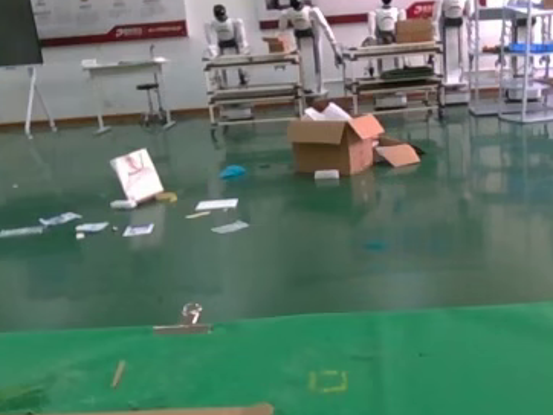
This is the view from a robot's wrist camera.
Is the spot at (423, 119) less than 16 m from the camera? yes
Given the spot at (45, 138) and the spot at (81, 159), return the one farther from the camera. spot at (45, 138)
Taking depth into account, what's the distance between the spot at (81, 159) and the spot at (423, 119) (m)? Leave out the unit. 3.68
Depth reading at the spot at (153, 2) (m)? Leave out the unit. 7.02
